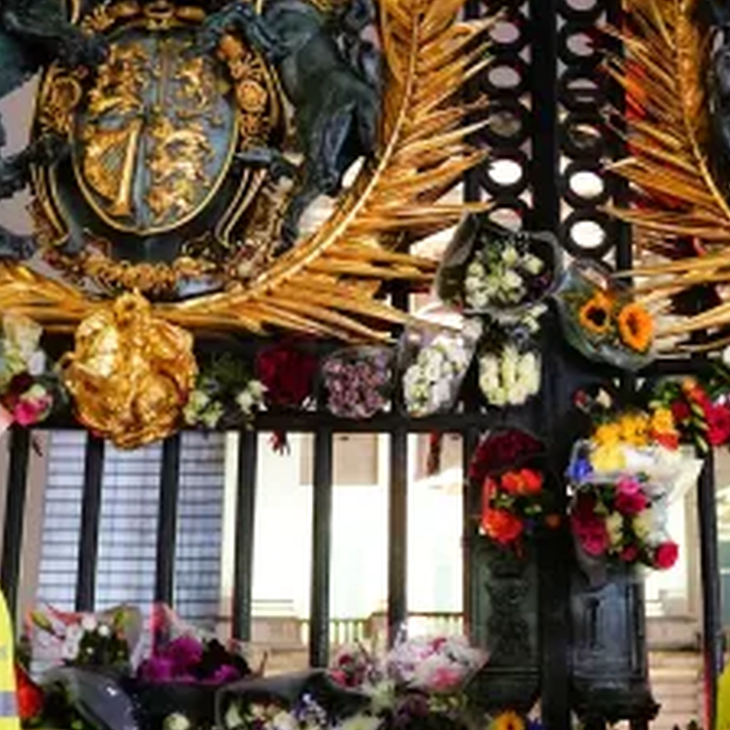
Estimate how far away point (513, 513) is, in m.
5.062
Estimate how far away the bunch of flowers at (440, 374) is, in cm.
518.4
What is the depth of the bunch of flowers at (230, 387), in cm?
519.5
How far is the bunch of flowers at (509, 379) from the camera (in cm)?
523.4
